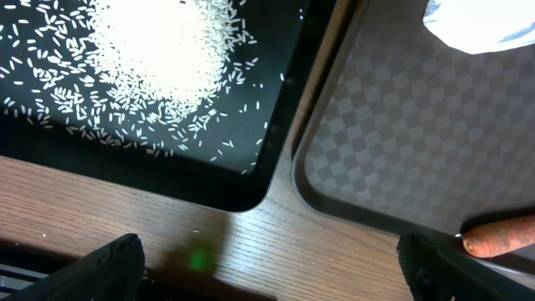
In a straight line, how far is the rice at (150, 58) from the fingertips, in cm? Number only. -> 17.4
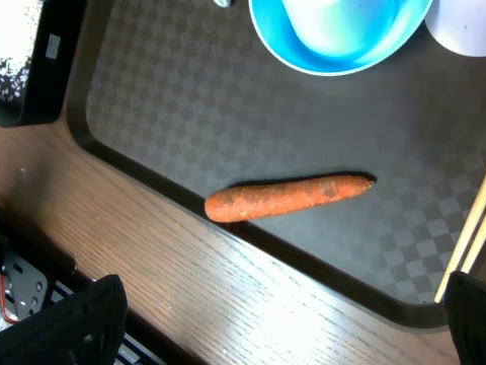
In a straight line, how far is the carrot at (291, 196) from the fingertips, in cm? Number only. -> 15.8
